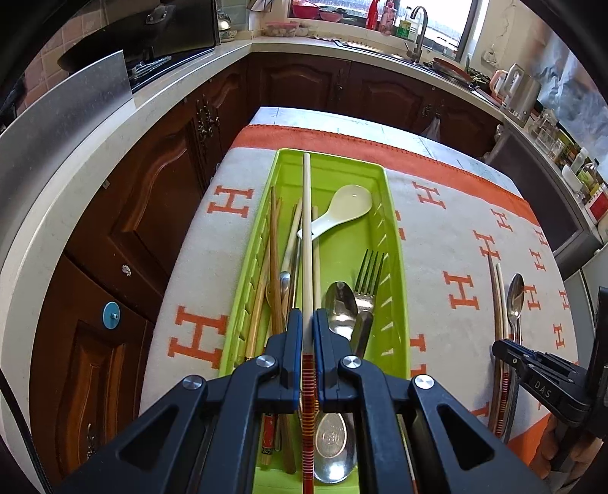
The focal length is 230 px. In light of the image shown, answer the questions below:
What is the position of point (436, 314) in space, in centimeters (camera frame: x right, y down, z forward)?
(13.3, 5.6, 20.1)

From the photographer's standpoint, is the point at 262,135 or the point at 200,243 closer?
the point at 200,243

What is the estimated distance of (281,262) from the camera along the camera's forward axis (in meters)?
0.208

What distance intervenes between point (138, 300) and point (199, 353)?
21.6 centimetres

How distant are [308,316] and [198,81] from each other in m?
0.452

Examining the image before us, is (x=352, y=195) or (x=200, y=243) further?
(x=352, y=195)

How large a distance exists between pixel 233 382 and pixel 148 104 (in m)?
0.331

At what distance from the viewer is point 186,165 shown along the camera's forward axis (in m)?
0.410

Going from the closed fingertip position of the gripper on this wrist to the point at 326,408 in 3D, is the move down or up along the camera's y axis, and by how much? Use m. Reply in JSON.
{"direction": "down", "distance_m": 0.017}

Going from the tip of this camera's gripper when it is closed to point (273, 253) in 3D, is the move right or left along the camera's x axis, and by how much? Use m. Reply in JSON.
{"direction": "left", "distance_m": 0.024}

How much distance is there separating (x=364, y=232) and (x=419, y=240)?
71 mm

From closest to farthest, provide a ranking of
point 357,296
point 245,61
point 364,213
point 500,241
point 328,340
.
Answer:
point 328,340 < point 357,296 < point 364,213 < point 500,241 < point 245,61

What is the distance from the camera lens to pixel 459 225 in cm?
27.3

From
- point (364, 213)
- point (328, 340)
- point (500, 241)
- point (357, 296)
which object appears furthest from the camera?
point (500, 241)

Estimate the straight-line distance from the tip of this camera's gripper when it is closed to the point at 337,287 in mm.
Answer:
64

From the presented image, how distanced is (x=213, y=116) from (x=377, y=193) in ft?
1.548

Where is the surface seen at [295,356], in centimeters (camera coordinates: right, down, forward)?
(-0.3, 4.0, 8.9)

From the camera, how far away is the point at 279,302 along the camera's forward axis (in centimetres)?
17.6

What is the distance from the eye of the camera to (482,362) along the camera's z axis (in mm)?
174

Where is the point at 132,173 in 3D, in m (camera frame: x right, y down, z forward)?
(-0.233, -0.115, 0.241)

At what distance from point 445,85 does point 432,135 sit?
237 mm

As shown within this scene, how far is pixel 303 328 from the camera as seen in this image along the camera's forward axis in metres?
0.120

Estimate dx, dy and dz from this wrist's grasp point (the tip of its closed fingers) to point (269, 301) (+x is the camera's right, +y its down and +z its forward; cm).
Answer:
(-2.6, -0.1, 5.1)

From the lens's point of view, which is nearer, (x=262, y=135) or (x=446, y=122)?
(x=262, y=135)

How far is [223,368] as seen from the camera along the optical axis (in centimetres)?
11.9

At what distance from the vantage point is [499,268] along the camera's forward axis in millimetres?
239

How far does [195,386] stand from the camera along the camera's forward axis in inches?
2.47
